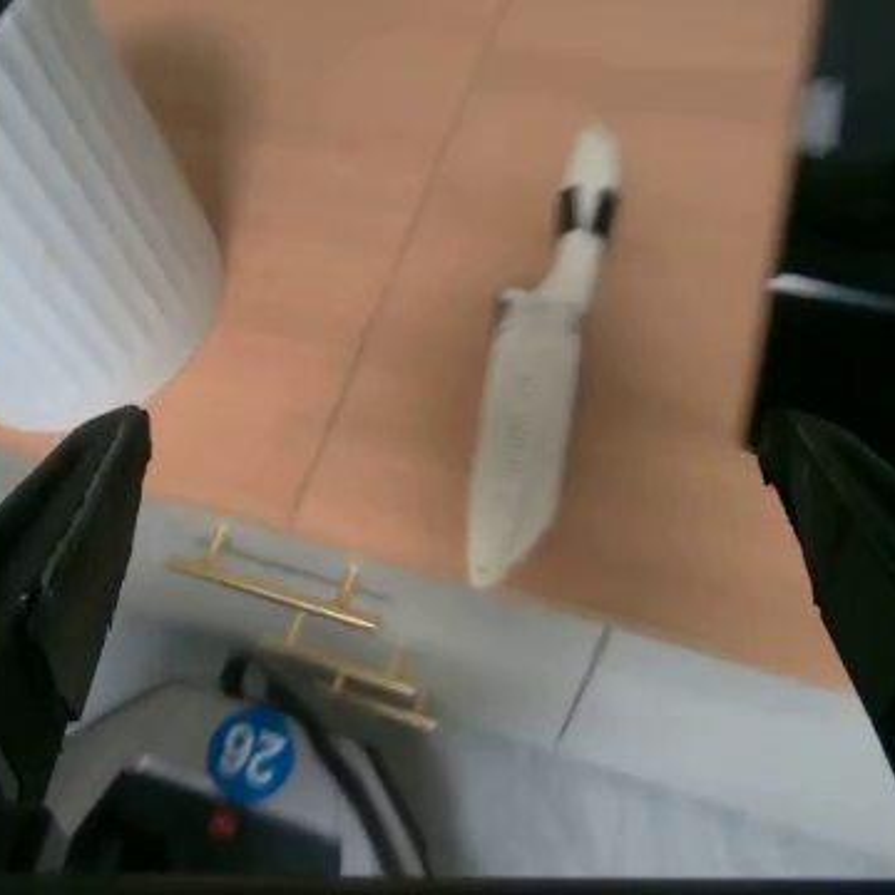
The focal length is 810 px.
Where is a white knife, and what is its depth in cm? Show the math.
Pixel: (533, 371)
Endpoints: (492, 347), (578, 363)
Size in pixels = sqrt((578 - 492)^2 + (363 - 347)^2) = 87 px
True size ≈ 4.2 cm
Distance = focal length * true size / size in pixels = 810 * 4.2 / 87 = 39.1 cm
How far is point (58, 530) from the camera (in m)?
0.094
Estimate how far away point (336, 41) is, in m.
0.510
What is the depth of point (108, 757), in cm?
114.5
